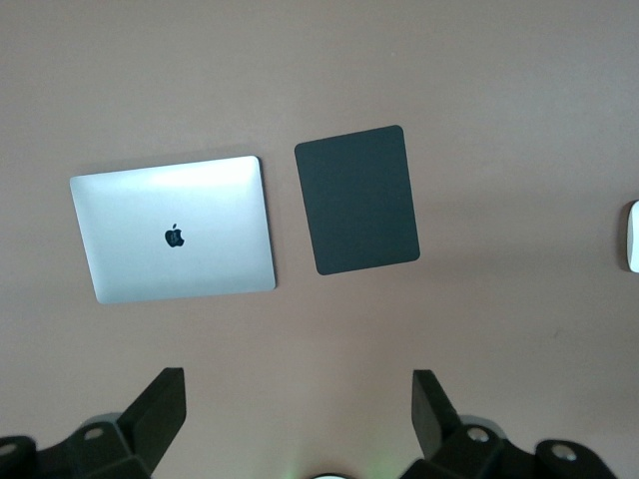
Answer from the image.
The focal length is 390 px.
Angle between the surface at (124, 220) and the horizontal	1°
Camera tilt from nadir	11°
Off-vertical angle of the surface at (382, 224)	89°
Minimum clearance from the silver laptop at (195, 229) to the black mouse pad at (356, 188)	2.2 in
